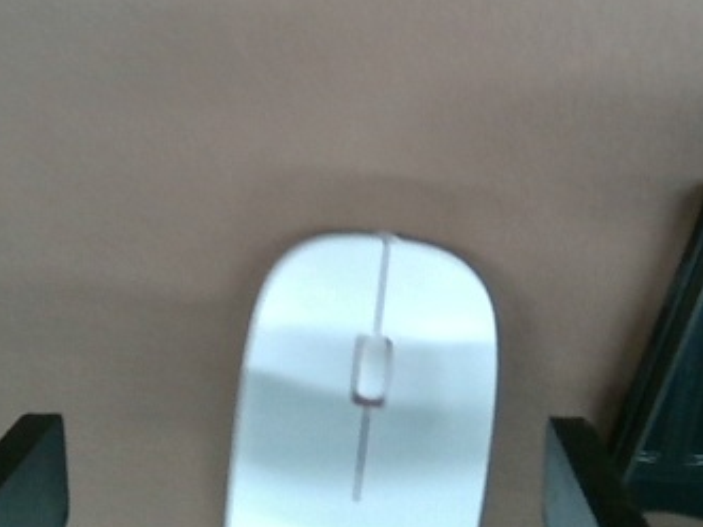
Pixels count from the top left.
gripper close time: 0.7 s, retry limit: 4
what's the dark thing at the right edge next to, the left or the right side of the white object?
the right side
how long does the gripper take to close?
0.7 s
Compute the distance from the fingertips to the mouse located at (362,436). Give it in millimeters.
Approximately 19 mm.
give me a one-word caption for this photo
mouse
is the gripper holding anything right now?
no, nothing
